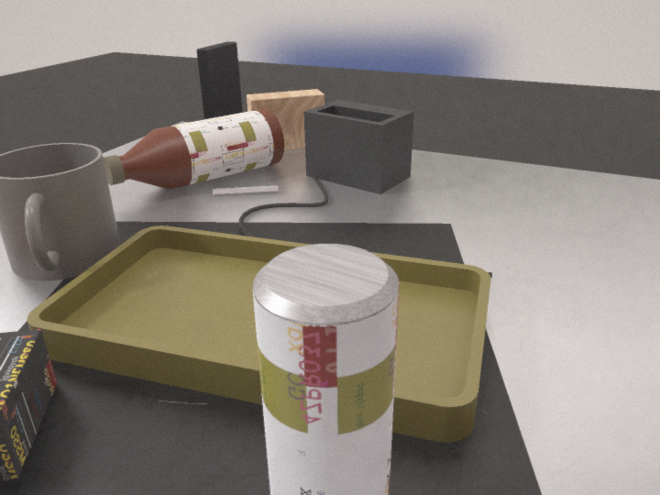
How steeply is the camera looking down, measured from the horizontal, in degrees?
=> 27 deg
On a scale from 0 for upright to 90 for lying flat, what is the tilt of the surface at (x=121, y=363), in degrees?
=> 0 deg
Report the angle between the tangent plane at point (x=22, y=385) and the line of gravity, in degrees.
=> 0 deg
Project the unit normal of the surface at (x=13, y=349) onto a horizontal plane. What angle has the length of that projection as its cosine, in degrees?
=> 90 deg
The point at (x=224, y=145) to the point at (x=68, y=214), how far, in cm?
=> 22cm
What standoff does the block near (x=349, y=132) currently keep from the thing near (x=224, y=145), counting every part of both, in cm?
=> 3cm
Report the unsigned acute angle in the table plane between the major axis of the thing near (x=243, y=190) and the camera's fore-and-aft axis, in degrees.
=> 84 deg
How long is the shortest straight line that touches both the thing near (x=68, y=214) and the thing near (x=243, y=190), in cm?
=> 12cm
